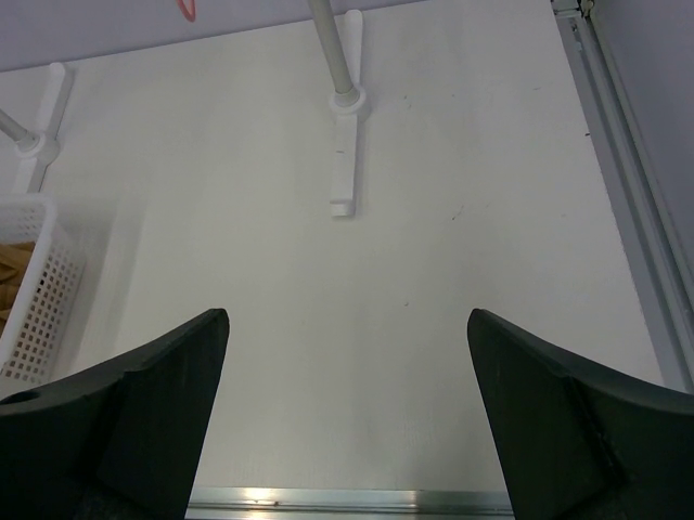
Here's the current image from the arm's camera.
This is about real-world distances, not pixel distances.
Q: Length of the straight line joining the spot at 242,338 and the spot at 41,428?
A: Around 0.449 m
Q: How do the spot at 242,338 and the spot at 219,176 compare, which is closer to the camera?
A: The spot at 242,338
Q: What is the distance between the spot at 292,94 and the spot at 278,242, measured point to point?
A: Around 0.255 m
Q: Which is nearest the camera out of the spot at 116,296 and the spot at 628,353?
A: The spot at 628,353
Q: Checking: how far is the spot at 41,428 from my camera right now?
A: Around 0.061 m
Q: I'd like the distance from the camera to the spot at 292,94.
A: Around 0.649 m
